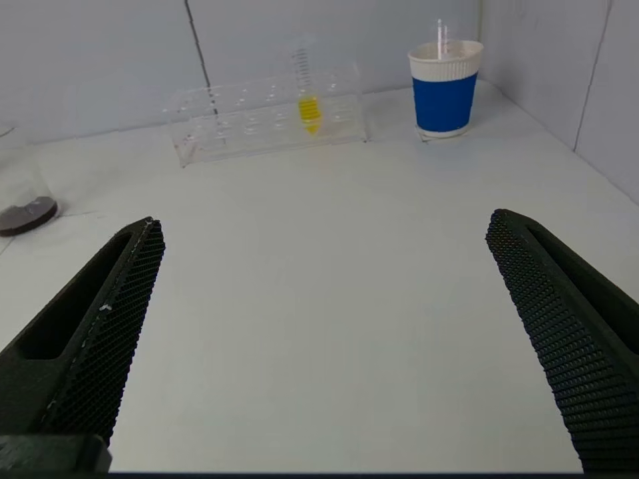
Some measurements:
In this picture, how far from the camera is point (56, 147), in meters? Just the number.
0.668

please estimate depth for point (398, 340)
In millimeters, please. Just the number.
283

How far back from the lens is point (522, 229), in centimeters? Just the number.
10.9

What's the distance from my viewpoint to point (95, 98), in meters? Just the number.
0.659

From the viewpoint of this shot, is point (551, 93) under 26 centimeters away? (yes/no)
no

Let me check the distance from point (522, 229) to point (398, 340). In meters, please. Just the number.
0.187

